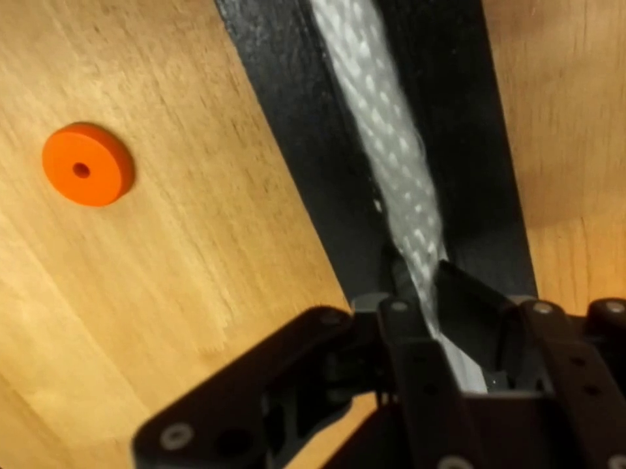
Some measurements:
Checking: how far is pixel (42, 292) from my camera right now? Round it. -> ~27 cm
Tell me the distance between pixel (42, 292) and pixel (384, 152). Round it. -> ~22 cm
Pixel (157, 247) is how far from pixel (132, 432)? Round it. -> ~16 cm
